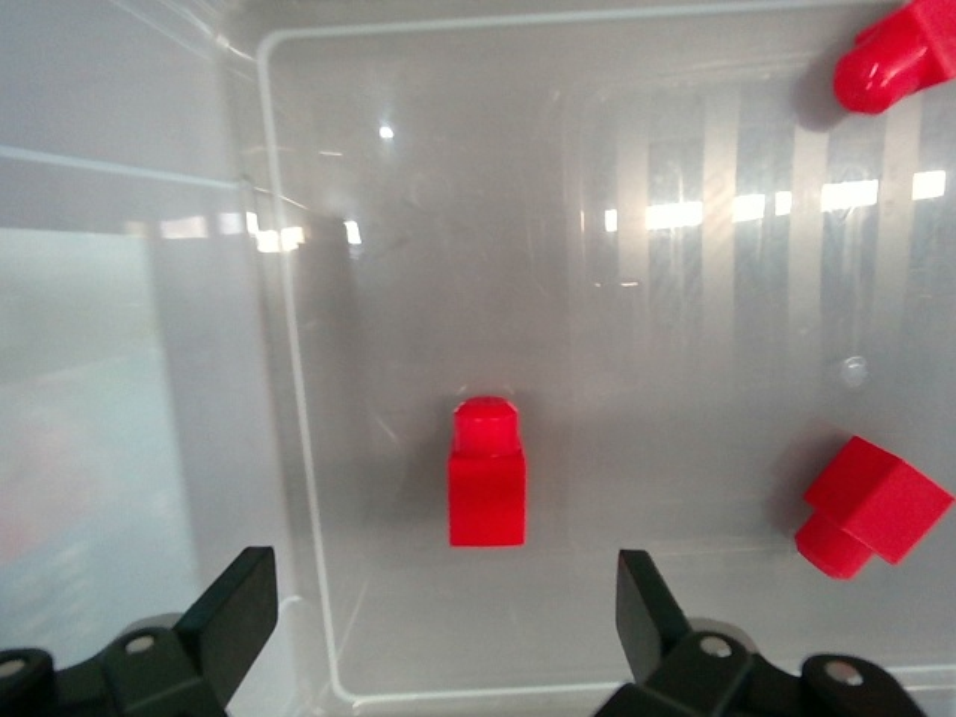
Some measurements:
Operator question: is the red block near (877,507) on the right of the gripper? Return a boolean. True
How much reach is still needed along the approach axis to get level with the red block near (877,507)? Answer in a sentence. Along the tool axis, the red block near (877,507) sits beyond the tool tip by 7.0 centimeters.
